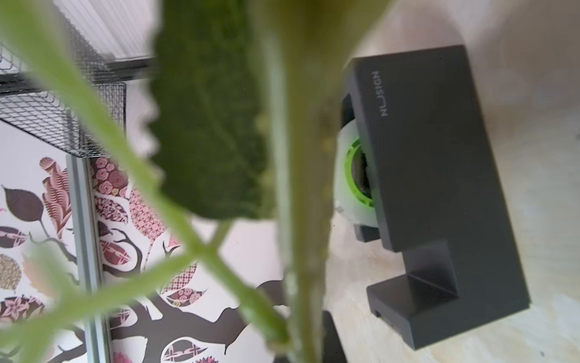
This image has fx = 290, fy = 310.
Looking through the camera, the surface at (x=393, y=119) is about 12.2 centimeters away.
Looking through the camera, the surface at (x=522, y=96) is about 11.0 centimeters away.
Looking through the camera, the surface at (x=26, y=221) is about 62.4 centimeters away.
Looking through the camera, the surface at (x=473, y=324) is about 12.1 centimeters away.
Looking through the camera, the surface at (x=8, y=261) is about 61.2 centimeters away.
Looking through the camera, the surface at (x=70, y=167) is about 62.1 centimeters away.
